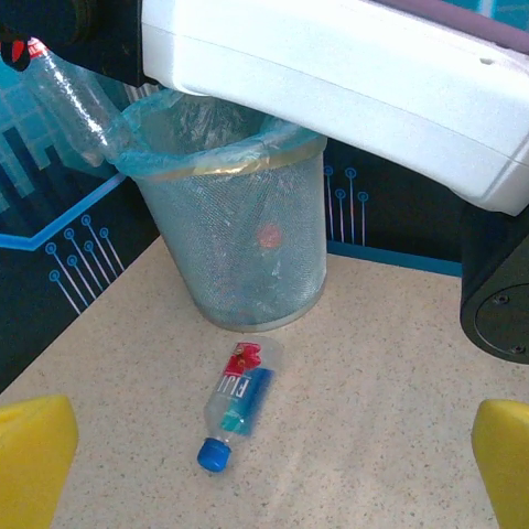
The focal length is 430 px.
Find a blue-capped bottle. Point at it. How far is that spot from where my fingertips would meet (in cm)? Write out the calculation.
Where the fingertips would meet: at (271, 421), depth: about 9.3 cm
Blue-capped bottle: at (233, 408), depth: about 46.5 cm
Forward = object depth - fingertip depth = 46.5 - 9.3 = 37.2 cm
Right of the fingertips: about -3.6 cm
Down from the fingertips: about 12.2 cm
Total distance = sqrt(forward^2 + right^2 + down^2) = sqrt(37.2^2 + (-3.6)^2 + 12.2^2) = 39.3 cm
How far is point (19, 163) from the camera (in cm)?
56.8
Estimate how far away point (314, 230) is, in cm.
55.7
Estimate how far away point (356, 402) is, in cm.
50.1
